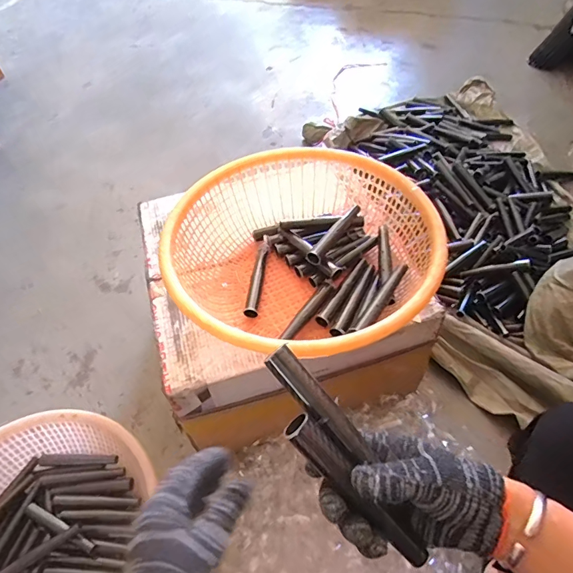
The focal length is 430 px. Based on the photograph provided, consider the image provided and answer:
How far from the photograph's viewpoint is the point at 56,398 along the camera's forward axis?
3.048ft

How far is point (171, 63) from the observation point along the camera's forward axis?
5.810 feet

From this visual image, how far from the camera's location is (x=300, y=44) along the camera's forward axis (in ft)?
6.160

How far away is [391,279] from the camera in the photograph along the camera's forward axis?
0.659m

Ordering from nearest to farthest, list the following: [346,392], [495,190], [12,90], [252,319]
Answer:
[252,319]
[346,392]
[495,190]
[12,90]

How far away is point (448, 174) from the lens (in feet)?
3.736

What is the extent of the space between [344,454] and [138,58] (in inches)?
75.81

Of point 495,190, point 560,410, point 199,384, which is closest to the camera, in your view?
point 560,410

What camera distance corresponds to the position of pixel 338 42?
74.53 inches

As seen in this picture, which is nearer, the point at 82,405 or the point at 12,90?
the point at 82,405

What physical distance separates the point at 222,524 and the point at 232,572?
46.2 centimetres

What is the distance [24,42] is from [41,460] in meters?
1.991

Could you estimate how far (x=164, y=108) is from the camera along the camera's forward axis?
160.2 cm

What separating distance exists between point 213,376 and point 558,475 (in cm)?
44.0

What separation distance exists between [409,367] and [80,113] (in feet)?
4.846

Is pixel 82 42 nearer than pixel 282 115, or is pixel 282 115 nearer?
pixel 282 115

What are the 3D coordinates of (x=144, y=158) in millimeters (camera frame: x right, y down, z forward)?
(-468, -421, 1421)

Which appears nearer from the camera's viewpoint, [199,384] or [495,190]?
[199,384]

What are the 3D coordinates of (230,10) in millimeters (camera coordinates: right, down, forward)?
(-267, -1309, 2041)

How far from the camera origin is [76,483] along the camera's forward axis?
79.3cm

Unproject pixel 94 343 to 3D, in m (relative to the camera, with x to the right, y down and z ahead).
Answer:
(-0.453, 0.134, 1.015)

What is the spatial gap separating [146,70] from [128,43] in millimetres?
240

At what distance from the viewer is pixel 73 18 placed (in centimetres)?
212.7
